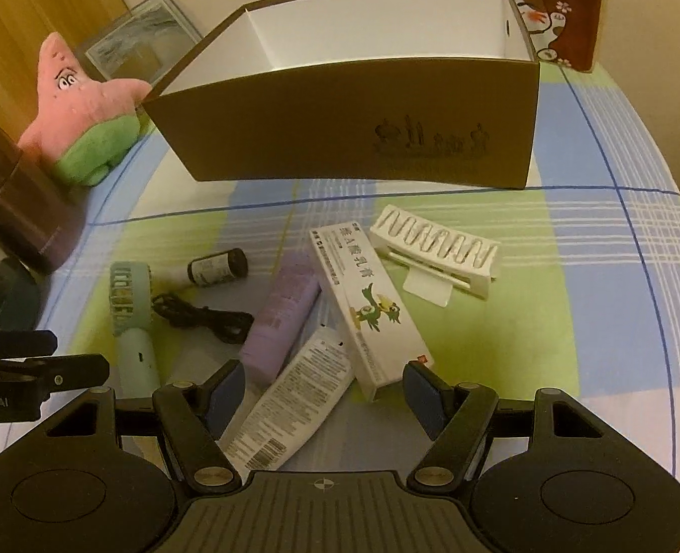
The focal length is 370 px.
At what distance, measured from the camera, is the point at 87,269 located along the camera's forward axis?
0.372 metres

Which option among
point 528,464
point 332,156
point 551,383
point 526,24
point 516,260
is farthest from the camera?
point 526,24

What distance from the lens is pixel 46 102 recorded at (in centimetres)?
37.2

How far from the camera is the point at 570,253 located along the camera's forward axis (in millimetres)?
244

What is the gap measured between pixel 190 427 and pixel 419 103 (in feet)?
0.802

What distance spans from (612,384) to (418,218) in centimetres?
17.2

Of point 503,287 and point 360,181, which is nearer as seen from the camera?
point 503,287

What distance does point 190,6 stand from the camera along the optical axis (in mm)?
551

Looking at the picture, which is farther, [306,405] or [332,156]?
[332,156]

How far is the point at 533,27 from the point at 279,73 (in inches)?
13.28

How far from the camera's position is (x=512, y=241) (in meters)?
0.262

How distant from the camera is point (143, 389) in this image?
0.778 feet

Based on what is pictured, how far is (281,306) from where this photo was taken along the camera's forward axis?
25.5cm

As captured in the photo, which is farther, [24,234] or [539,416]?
[24,234]

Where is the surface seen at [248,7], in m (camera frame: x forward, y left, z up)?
(0.409, 0.121, 0.369)

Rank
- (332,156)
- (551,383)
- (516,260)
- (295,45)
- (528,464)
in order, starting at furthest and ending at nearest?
(295,45)
(332,156)
(516,260)
(551,383)
(528,464)

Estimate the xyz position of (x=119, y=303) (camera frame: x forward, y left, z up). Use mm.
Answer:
(257, 172, -21)

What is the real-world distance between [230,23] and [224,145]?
21.8cm

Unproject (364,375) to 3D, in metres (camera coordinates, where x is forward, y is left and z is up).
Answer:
(0.211, -0.014, -0.057)

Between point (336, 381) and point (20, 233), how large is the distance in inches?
16.30

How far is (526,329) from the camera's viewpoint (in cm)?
22.5

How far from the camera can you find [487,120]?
0.770 feet
